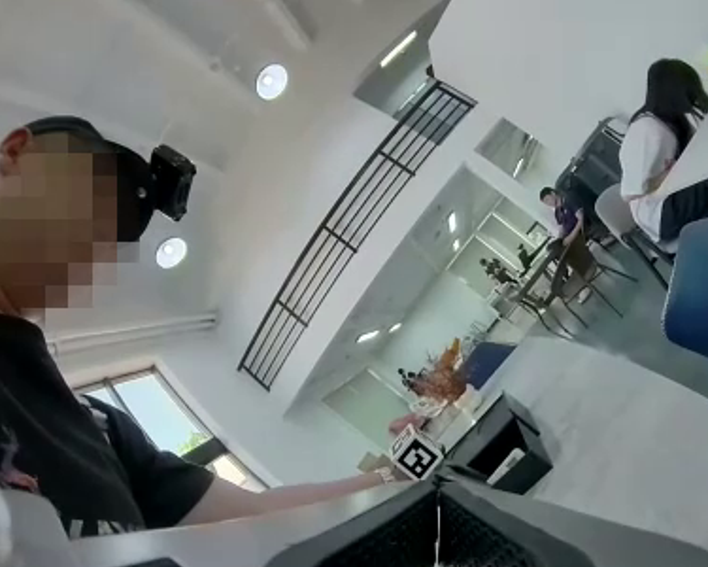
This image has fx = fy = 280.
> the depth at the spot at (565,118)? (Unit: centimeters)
~249 centimeters
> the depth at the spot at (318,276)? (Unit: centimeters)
~472 centimeters
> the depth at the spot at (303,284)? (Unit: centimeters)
~481 centimeters
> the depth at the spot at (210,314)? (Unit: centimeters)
~533 centimeters
